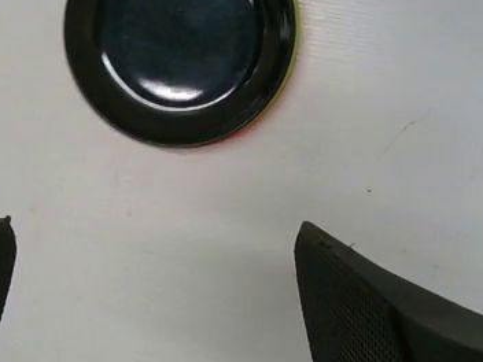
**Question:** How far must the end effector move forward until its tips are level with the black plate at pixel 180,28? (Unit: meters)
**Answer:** 0.217 m in the pointing direction.

